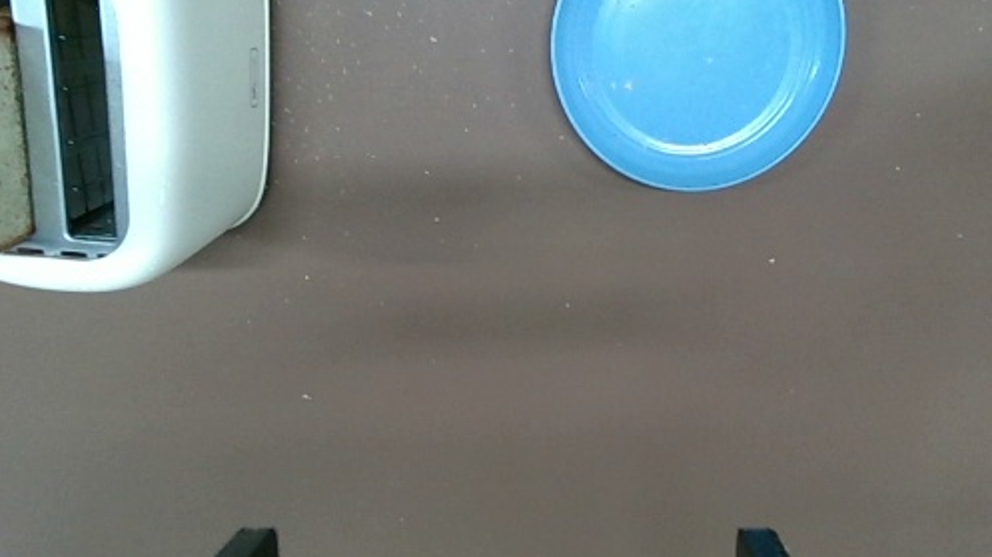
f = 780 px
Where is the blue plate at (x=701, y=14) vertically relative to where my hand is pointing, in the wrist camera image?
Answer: up: 0.191 m
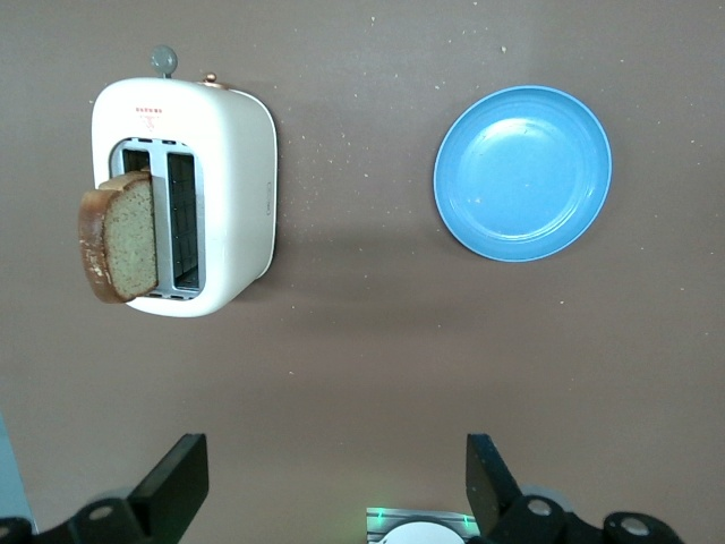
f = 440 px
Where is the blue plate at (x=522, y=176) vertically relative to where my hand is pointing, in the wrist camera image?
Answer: up: 0.149 m
